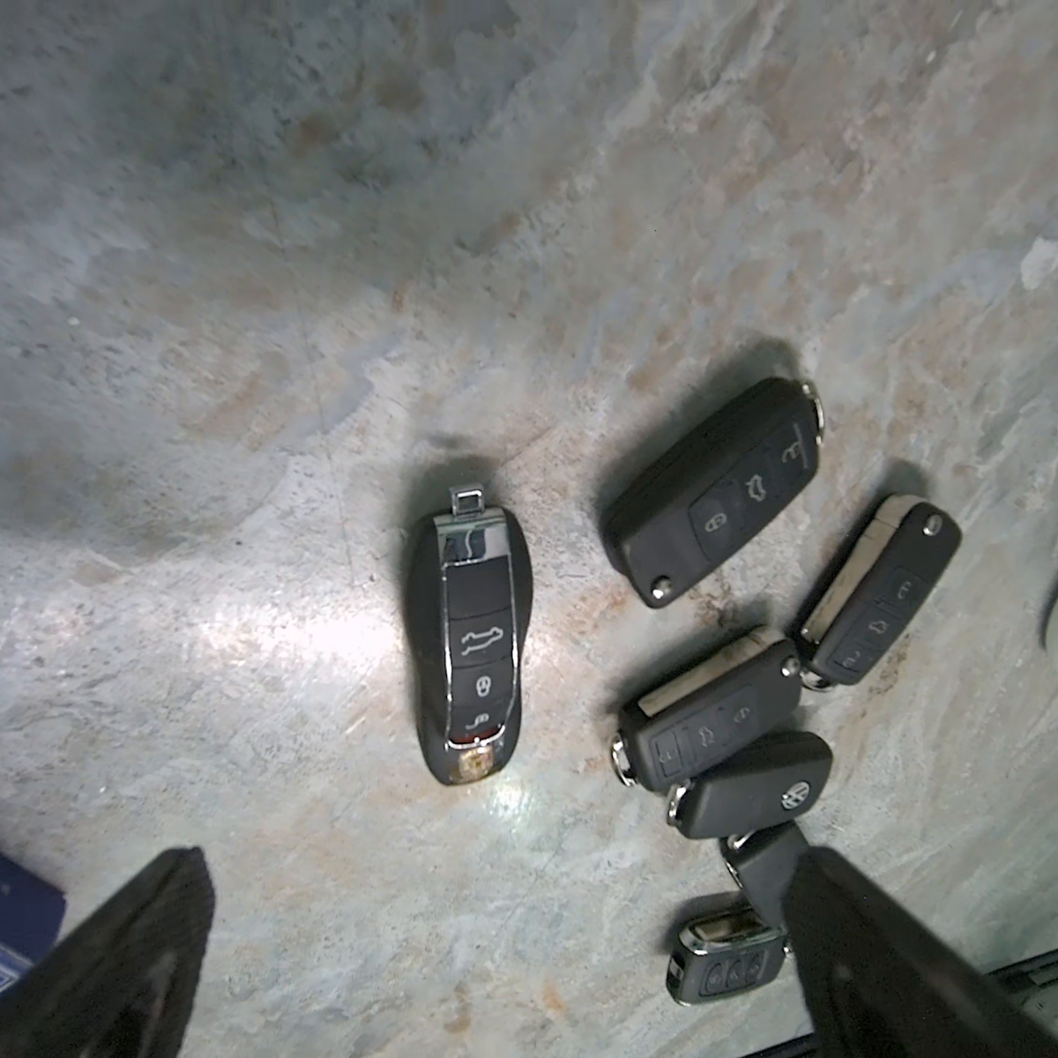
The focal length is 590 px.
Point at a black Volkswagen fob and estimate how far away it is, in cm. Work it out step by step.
Pixel: (753, 791)
Edge pixels: (680, 831), (830, 750)
Apparent span = sqrt((830 - 680)**2 + (831 - 750)**2) = 170 px
Real span ~ 6.3 cm
Distance from the camera = focal length * real span / apparent span = 590 * 6.3 / 170 = 21.9 cm
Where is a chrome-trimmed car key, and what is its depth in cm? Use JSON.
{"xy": [912, 538], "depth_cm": 18.6}
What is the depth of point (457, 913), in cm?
20.5
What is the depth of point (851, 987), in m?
0.079
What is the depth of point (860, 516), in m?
0.197
